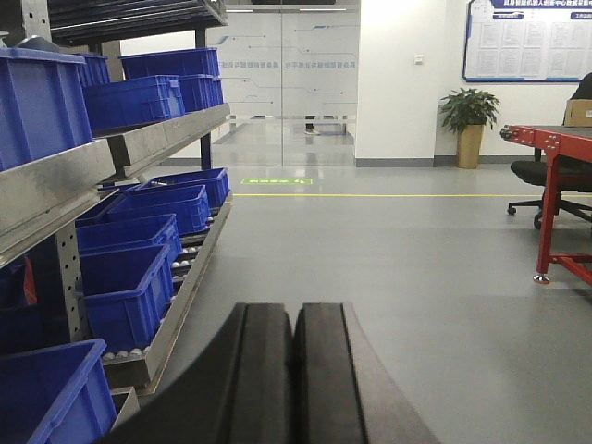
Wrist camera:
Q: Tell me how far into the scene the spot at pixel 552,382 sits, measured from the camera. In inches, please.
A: 62.9 inches.
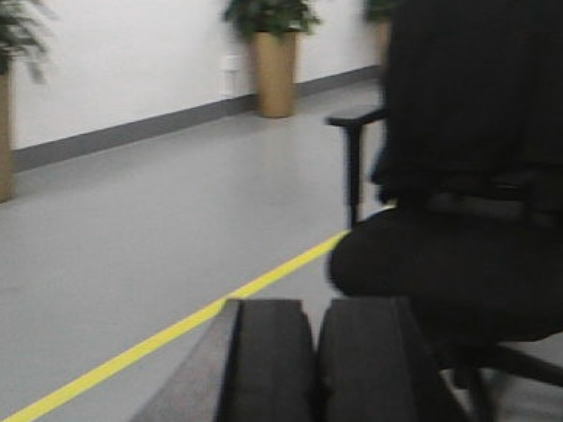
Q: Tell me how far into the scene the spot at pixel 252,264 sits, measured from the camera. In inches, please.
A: 98.2 inches.
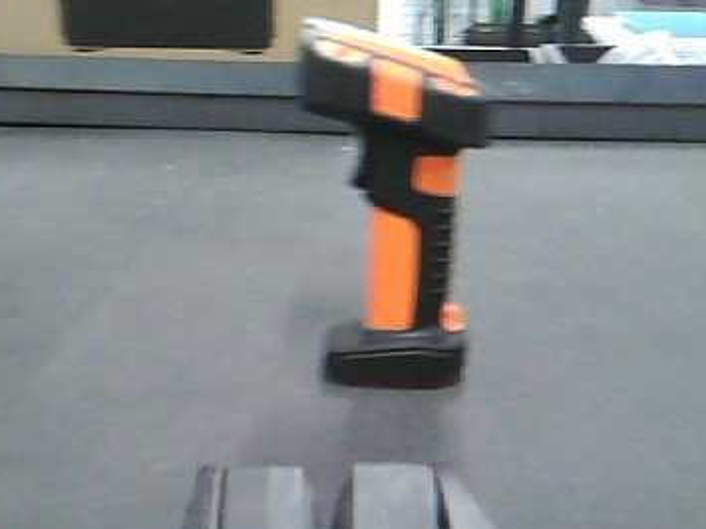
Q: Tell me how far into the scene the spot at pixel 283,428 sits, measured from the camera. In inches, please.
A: 19.0 inches.
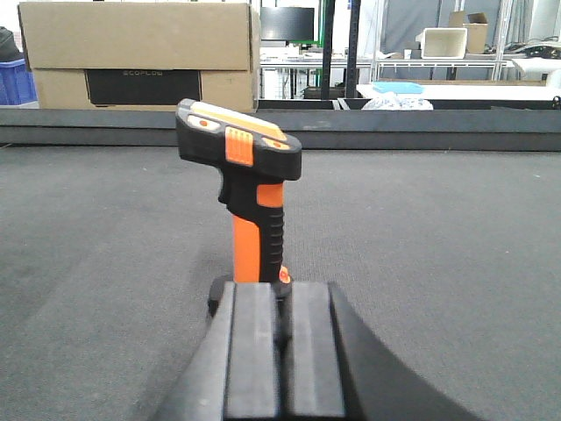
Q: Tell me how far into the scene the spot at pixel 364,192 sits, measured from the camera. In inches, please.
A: 28.0 inches.
